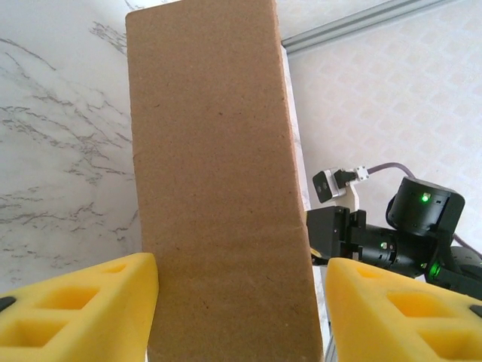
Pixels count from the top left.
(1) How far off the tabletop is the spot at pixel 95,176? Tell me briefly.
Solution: It's 0.000m up.
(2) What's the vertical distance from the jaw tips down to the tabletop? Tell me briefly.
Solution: I'd estimate 0.129m.
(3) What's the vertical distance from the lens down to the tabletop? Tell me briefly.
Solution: The camera is at 0.175m.
